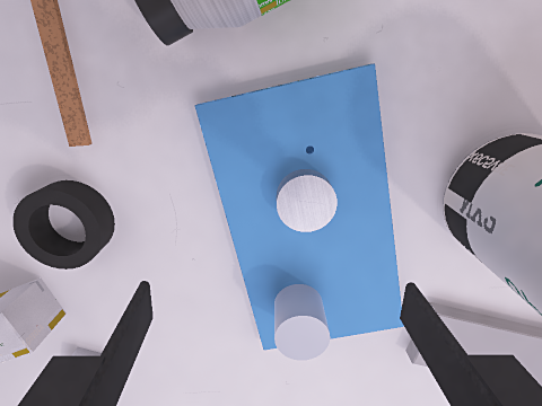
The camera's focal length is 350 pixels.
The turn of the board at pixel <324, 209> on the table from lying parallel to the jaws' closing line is 76°.
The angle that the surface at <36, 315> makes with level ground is 90°.
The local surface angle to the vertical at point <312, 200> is 90°.
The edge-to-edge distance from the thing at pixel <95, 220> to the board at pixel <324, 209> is 6.9 centimetres.
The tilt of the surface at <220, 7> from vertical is 40°.
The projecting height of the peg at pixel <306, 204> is 1.3 centimetres.
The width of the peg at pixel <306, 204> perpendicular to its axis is 3.2 centimetres.
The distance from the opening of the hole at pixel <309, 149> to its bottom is 0.4 centimetres.
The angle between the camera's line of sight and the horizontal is 70°.
